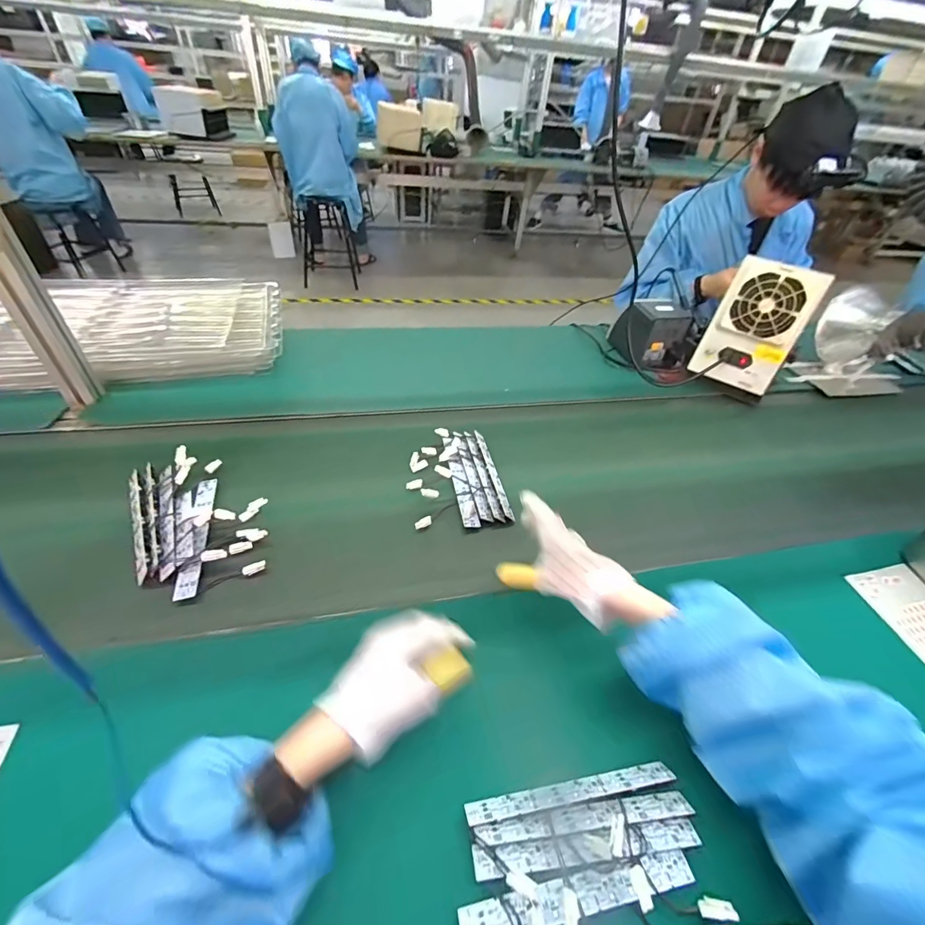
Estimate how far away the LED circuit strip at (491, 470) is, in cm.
68.5
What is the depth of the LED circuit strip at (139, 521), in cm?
56.4
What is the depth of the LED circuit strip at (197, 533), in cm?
56.3
